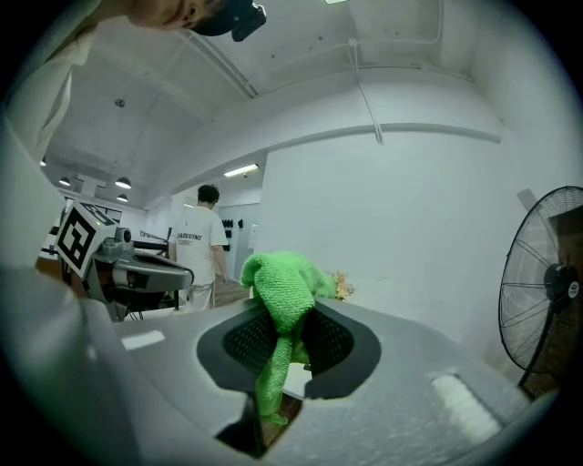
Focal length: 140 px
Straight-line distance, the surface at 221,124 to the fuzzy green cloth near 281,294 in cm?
311.6 cm
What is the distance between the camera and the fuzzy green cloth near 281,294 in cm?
7.7 cm
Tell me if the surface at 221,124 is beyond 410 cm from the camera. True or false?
false
